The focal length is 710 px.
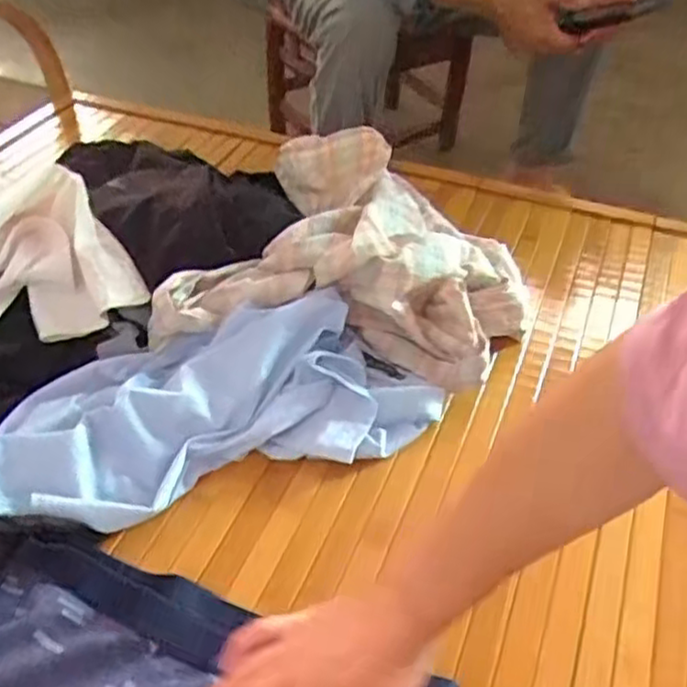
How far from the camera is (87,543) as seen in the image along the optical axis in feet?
1.834

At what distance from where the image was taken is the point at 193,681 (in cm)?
49.8

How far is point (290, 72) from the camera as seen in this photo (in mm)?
1428

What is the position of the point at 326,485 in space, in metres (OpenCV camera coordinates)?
(-0.016, 0.127, 0.633)

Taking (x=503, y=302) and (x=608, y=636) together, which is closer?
(x=608, y=636)

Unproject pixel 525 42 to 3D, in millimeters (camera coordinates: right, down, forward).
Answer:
(267, -441, 1062)

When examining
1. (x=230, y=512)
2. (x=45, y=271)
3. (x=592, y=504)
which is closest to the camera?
(x=592, y=504)

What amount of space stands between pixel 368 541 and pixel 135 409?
0.233 metres

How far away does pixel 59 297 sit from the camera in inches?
27.18

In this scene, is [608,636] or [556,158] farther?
[556,158]

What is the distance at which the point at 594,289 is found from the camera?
39.66 inches

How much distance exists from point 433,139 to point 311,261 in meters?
1.245

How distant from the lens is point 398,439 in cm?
66.0

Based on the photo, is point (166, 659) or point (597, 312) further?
point (597, 312)

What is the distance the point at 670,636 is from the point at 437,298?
354 mm

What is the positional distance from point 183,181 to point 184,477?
33.8cm

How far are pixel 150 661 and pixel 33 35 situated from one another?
3.069ft

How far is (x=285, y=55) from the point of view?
139.9 centimetres

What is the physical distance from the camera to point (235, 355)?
0.657 metres

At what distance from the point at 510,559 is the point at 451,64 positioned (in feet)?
4.175

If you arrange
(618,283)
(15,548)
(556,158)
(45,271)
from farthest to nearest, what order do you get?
(556,158)
(618,283)
(45,271)
(15,548)

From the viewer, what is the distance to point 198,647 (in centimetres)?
51.4

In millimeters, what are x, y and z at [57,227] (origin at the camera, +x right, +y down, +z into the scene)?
(-279, -113, 697)
